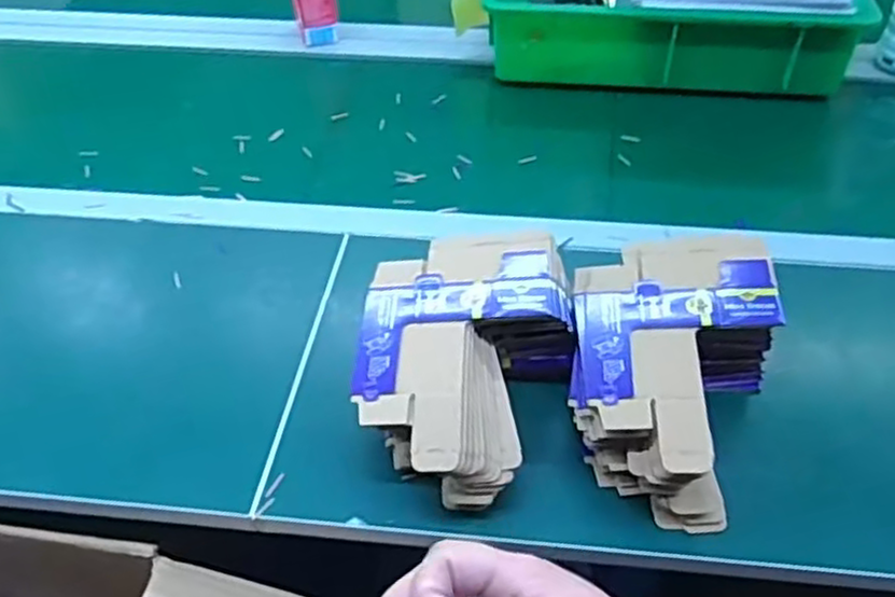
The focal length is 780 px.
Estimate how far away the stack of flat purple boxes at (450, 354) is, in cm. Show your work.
Endpoints: (462, 237), (462, 511)
True span ≈ 19.7 cm
Apparent span = 511 - 237 = 274 px
Distance from the camera = focal length · true span / apparent span = 780 · 19.7 / 274 = 56.1 cm
